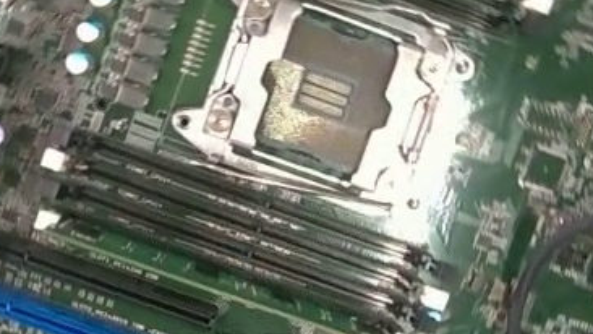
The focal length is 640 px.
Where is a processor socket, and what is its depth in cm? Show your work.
Position in the image: (328, 85)
Opposite edges: (221, 58), (431, 124)
Size in pixels = √((431 - 221)² + (124 - 58)²) = 220 px
Real size ≈ 8.5 cm
Distance from the camera = focal length × real size / size in pixels = 640 × 8.5 / 220 = 24.7 cm
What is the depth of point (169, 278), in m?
0.248
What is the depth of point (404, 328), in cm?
24.6
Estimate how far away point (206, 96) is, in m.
0.247
